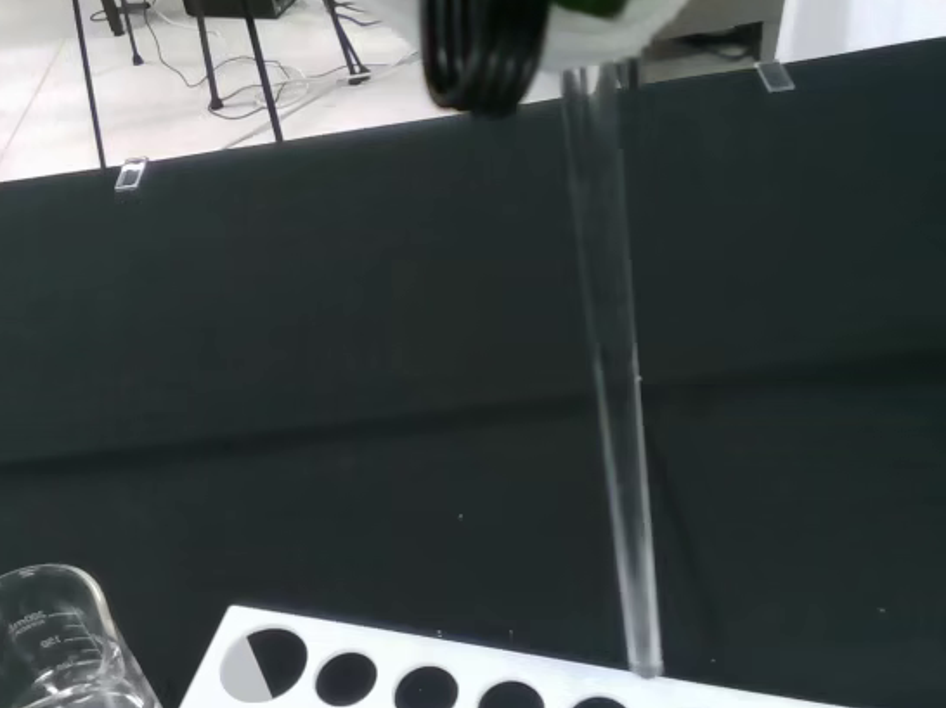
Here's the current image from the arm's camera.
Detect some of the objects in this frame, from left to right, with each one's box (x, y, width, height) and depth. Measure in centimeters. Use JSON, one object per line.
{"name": "clear plastic clip", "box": [114, 158, 35, 34], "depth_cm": 85.3}
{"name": "clear plastic clip", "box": [755, 61, 40, 32], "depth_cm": 81.0}

